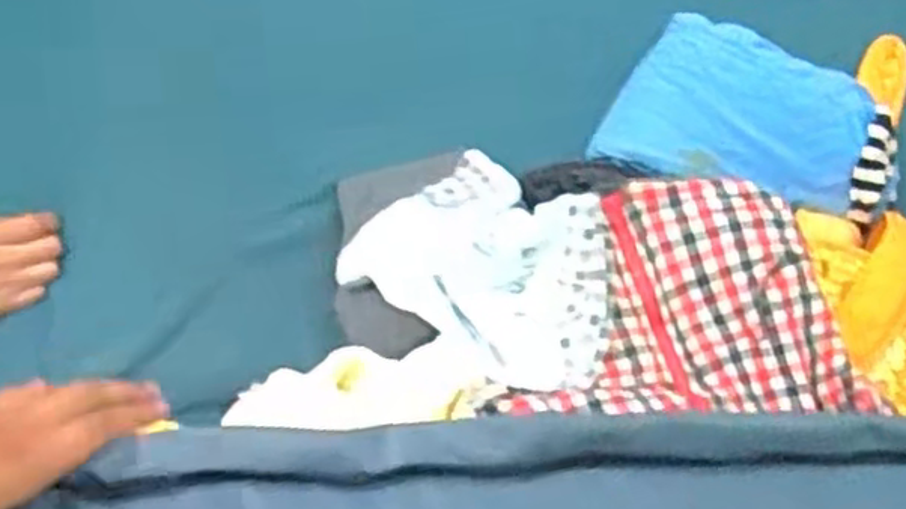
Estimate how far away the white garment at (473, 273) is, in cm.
72.4
